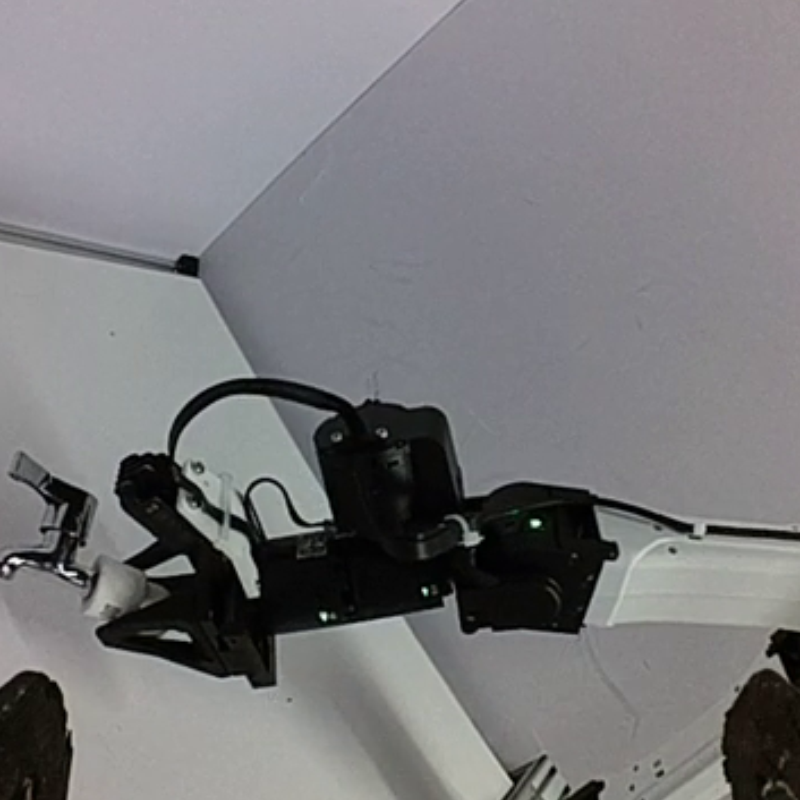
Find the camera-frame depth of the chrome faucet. 42 cm
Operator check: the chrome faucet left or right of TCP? left
